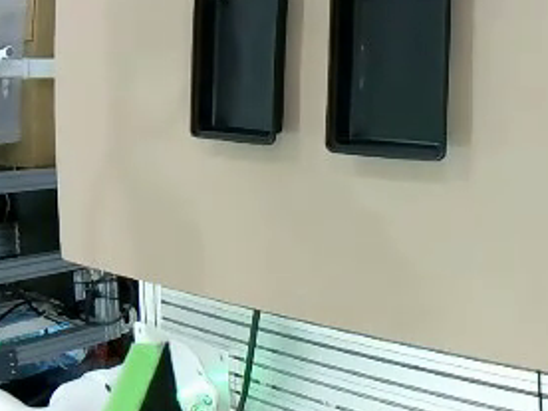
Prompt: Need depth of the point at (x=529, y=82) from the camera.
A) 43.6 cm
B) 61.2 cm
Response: B

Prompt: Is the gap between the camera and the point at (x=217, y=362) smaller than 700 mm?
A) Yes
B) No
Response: B

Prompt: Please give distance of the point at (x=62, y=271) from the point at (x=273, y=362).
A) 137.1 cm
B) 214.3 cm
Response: A

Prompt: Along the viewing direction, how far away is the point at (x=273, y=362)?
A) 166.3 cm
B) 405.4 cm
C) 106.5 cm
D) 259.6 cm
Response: C

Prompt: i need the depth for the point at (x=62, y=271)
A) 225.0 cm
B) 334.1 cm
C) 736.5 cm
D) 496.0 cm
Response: A

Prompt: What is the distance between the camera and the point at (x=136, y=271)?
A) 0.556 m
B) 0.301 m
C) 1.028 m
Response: C

